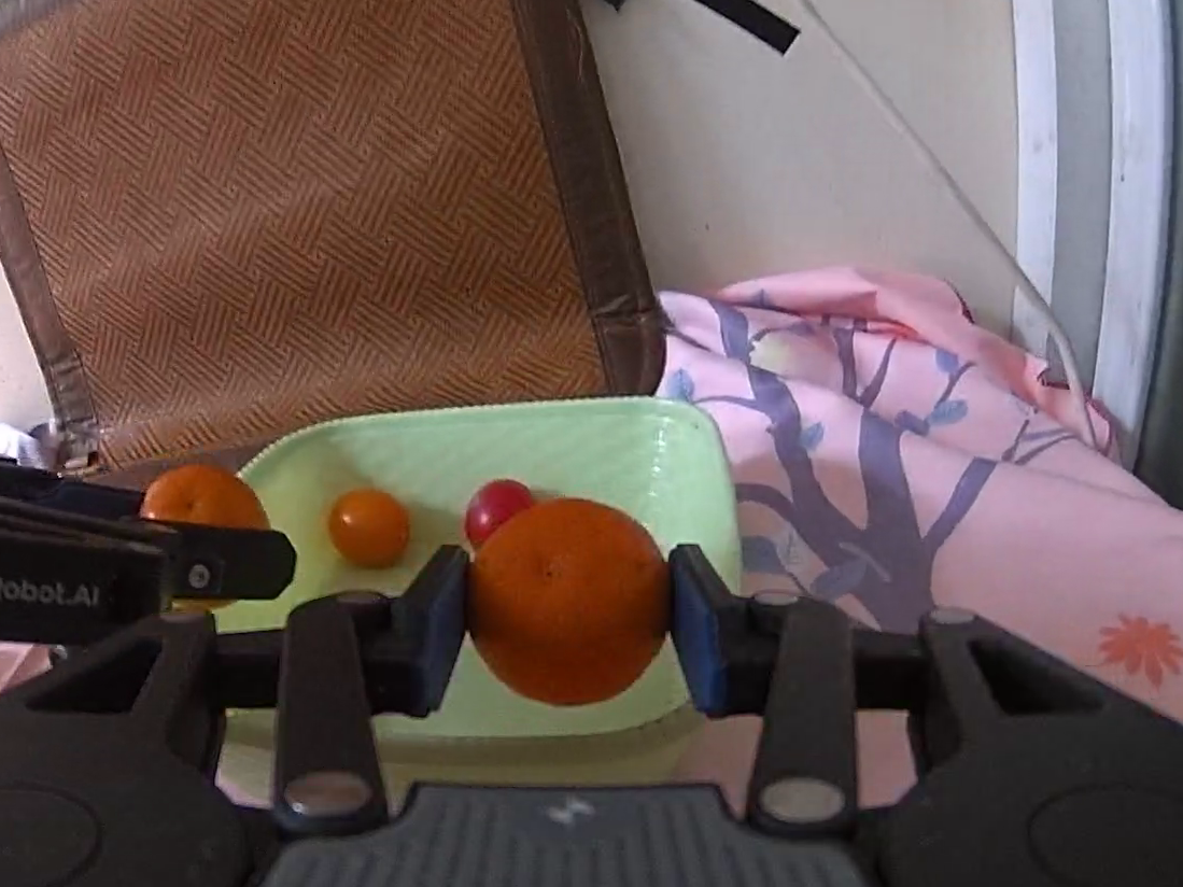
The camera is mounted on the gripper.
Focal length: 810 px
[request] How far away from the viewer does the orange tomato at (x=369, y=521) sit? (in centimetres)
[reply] 28.3 centimetres.
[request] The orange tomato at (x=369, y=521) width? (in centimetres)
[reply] 3.1 centimetres.
